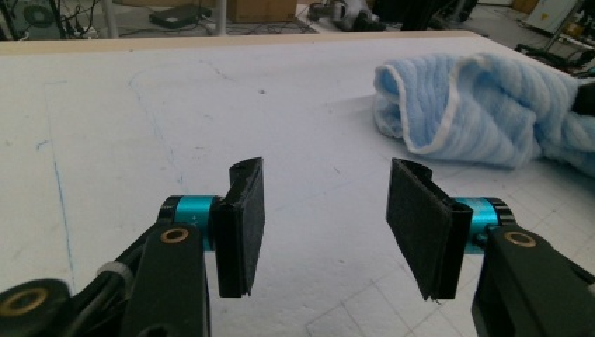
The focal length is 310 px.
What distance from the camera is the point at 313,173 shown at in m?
0.192

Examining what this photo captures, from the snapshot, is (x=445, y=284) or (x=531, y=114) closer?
(x=445, y=284)

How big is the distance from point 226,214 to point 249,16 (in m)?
2.355

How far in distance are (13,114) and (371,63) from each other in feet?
1.048

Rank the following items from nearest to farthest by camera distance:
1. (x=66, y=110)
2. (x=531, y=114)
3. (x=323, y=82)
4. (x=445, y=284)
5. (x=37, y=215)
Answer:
(x=445, y=284)
(x=37, y=215)
(x=66, y=110)
(x=531, y=114)
(x=323, y=82)

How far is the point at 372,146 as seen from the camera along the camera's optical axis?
0.744 ft

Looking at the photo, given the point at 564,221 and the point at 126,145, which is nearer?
the point at 126,145

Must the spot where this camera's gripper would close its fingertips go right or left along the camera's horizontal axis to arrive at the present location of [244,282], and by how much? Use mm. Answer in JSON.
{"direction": "left", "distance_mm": 23}

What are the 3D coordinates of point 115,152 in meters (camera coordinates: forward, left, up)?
(0.174, 0.105, 0.009)

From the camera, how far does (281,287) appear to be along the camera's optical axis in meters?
0.133

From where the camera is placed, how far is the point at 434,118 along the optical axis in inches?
9.09

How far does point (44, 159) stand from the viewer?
161 mm

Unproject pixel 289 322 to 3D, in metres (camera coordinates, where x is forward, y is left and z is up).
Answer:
(0.123, 0.003, -0.062)

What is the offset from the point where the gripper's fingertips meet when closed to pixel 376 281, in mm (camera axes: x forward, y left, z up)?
(31, -28, -46)

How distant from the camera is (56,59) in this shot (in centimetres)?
23.4

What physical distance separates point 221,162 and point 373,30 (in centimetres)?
232.6

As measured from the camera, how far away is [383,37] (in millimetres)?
440

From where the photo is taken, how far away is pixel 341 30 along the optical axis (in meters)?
2.342

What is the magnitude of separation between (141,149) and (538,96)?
0.274 meters

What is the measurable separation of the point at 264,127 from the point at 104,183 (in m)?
0.105

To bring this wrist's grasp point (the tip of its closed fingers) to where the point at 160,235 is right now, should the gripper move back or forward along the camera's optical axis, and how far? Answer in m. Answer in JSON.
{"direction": "back", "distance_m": 0.047}

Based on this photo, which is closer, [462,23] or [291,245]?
[291,245]

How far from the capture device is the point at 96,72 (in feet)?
0.761

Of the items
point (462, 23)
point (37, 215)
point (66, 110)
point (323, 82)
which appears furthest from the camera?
point (462, 23)

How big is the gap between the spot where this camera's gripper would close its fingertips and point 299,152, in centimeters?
9.4

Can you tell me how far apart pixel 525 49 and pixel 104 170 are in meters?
3.829

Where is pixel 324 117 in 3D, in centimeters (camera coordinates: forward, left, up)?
(24.6, -2.2, 4.1)
